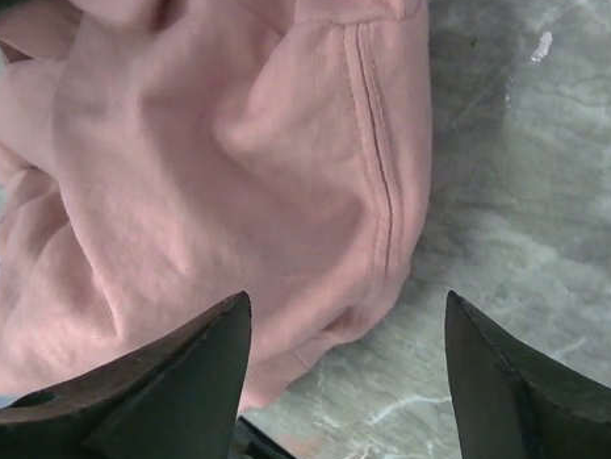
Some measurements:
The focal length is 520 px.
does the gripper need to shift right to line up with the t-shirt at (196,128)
no

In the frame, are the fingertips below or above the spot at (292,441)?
above

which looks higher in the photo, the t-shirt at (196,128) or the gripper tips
the t-shirt at (196,128)

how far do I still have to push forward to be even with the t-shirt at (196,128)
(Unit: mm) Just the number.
44

